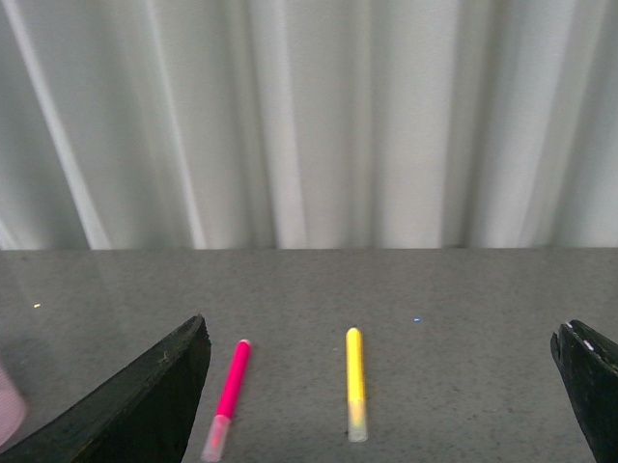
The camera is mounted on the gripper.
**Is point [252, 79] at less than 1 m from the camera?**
yes

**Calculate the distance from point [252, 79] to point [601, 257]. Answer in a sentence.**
The actual distance between point [252, 79] and point [601, 257] is close to 0.570 m.

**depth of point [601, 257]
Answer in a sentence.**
Along the camera's viewing axis, point [601, 257] is 0.562 m out.

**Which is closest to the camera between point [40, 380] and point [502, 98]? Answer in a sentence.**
Of the two, point [40, 380] and point [502, 98], the one nearest the camera is point [40, 380].

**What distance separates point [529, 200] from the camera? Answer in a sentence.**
From the viewpoint of this photo, point [529, 200] is 0.566 m away.

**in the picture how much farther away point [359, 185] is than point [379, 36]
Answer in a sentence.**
Along the depth axis, point [359, 185] lies beyond point [379, 36] by 0.115 m.

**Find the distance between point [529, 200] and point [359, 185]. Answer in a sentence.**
The distance separating point [529, 200] and point [359, 185] is roughly 0.255 m.

